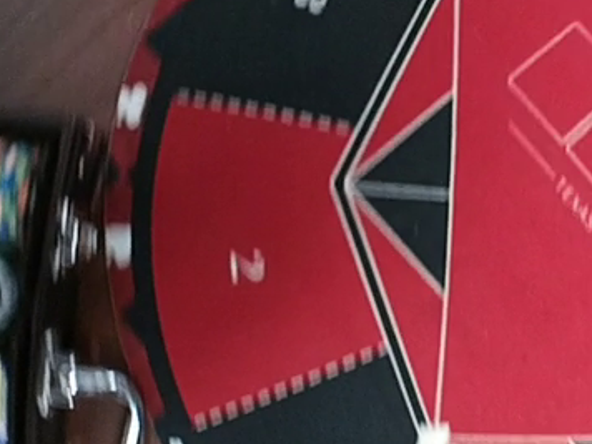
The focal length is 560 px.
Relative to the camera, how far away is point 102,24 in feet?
0.785

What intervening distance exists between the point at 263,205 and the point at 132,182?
5.8cm

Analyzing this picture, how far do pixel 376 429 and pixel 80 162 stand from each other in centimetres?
16.1

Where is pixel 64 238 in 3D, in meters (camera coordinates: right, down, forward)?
(-0.090, 0.005, 0.205)

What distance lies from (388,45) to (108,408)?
19.7 centimetres

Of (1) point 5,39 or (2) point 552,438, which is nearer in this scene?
(2) point 552,438

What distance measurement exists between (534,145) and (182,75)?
15.0cm

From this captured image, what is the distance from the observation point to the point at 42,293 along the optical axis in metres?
0.202

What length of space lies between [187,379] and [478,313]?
12.3 centimetres

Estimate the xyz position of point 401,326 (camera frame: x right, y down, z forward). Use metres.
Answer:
(0.042, 0.041, 0.216)

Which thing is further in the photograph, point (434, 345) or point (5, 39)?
point (5, 39)

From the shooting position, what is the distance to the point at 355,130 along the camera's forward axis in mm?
222

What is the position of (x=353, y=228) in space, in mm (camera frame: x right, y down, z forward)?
(23, 3, 220)

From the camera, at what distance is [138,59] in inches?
9.21

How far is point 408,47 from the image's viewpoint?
0.221 metres

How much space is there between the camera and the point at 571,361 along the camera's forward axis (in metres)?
0.207

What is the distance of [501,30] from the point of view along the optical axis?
0.711 ft

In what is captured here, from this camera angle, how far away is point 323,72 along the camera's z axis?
0.224m

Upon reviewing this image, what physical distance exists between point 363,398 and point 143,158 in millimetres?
134

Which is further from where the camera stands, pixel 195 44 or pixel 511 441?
pixel 195 44

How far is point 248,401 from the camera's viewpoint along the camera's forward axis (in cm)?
22.1
